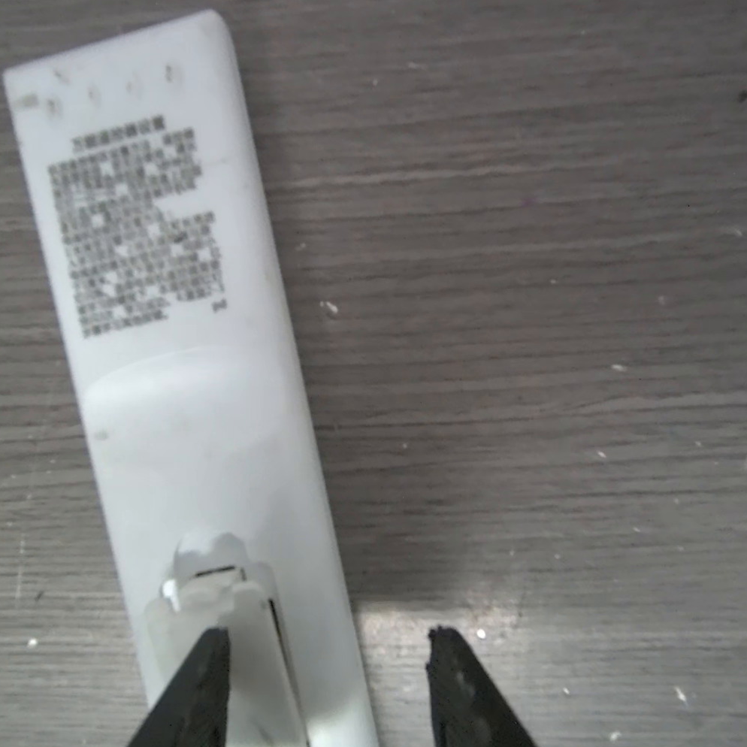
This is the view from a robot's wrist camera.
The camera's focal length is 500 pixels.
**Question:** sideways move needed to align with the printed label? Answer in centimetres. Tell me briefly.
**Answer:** 3.9 cm left or so.

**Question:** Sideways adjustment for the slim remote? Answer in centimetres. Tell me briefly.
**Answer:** Roughly 3.0 cm left for the slim remote.

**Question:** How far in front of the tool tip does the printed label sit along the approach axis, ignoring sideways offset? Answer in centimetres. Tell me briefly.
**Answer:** Around 4.5 cm forward.

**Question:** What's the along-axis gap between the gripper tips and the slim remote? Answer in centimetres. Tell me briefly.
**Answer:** The slim remote: 3.2 cm.

